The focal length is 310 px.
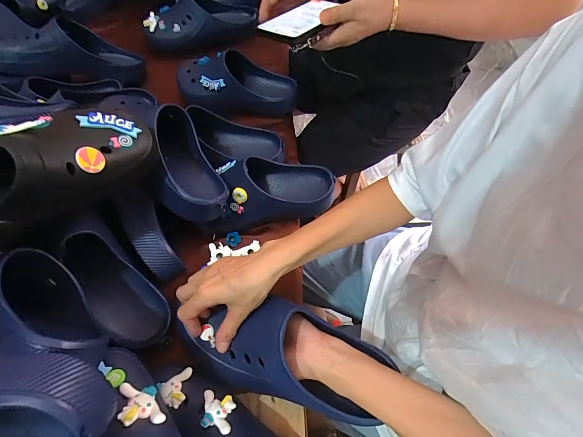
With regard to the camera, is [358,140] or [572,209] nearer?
[572,209]

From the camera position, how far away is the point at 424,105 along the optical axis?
0.633m

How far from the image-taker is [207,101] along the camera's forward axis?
2.164 feet

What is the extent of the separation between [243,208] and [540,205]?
36.8 centimetres

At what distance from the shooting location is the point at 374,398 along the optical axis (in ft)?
1.073

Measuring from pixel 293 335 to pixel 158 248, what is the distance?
225 mm

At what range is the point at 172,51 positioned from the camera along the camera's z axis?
0.793 meters

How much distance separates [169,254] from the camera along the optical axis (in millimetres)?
440

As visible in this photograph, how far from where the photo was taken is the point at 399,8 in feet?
1.461

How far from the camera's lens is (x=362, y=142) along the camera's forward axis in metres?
0.675

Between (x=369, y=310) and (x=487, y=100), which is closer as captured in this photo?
(x=487, y=100)

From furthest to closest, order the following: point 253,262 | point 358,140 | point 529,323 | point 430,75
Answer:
point 358,140 > point 430,75 > point 253,262 > point 529,323

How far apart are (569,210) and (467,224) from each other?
0.421ft

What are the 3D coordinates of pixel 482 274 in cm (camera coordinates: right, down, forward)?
(18.2, 5.3, 29.0)

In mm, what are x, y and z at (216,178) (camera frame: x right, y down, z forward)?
(-117, -63, 477)

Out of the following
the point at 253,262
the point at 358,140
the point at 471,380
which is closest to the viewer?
the point at 471,380

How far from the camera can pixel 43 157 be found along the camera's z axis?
295mm

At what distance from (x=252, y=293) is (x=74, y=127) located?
0.271 meters

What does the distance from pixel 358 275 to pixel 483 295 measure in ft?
1.025

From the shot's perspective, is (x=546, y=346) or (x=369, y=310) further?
(x=369, y=310)

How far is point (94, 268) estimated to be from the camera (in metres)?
0.407

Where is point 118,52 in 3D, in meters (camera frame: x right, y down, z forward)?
(-0.433, -0.414, 0.762)

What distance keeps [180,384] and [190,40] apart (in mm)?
767
